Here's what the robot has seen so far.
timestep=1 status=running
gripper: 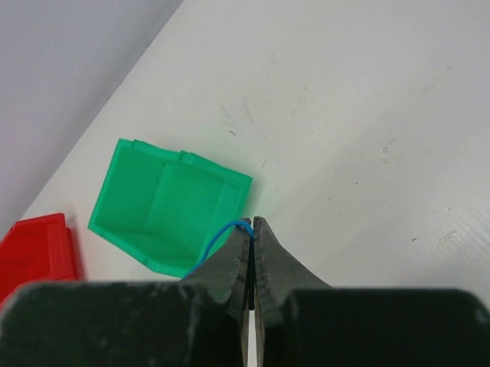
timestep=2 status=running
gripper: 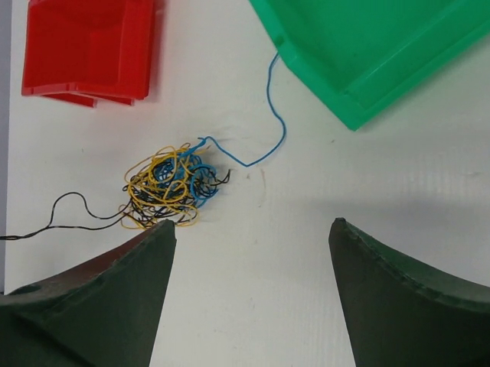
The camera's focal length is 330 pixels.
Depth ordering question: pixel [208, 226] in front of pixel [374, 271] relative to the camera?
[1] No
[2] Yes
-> [1]
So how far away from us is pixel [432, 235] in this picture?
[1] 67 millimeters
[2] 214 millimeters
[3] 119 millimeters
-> [2]
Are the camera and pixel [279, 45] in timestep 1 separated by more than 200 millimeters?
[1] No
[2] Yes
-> [2]
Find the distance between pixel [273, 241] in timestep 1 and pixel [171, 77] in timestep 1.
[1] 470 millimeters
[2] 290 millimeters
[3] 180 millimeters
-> [1]
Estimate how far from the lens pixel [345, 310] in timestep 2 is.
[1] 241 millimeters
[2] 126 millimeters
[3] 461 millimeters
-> [2]
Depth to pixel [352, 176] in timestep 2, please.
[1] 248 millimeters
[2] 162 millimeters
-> [1]
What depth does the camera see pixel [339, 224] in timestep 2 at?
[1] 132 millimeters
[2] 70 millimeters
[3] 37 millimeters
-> [1]
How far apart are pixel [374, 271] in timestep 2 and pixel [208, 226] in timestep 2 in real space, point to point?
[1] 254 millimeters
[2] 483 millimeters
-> [1]
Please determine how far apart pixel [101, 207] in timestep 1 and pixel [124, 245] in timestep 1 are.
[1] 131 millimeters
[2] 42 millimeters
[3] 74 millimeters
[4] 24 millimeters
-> [3]
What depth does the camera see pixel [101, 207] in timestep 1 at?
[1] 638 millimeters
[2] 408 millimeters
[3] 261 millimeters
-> [2]
